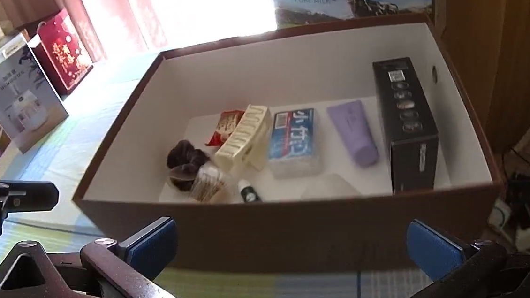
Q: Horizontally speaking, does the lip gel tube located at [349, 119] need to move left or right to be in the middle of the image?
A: left
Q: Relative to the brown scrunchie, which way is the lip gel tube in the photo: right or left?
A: right
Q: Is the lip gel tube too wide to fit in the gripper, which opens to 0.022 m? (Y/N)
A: Y
